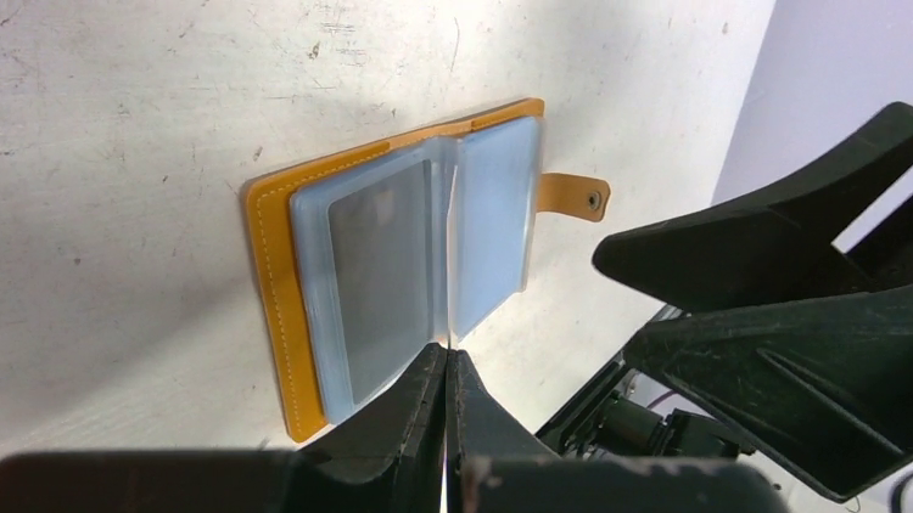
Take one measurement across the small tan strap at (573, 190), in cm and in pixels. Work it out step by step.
True size ≈ 2.0 cm
Endpoints: (569, 214), (577, 175)
Size in the image = √((577 − 569)² + (214 − 175)²) = 40 px
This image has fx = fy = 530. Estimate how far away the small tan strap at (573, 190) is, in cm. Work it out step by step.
Distance = focal length × true size / size in the image = 530 × 2.0 / 40 = 26.5 cm
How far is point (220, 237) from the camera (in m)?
0.148
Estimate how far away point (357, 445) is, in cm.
7.9
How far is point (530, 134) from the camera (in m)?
0.247
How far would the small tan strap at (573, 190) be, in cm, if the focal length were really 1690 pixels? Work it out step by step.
Distance = focal length × true size / size in the image = 1690 × 2.0 / 40 = 84.5 cm
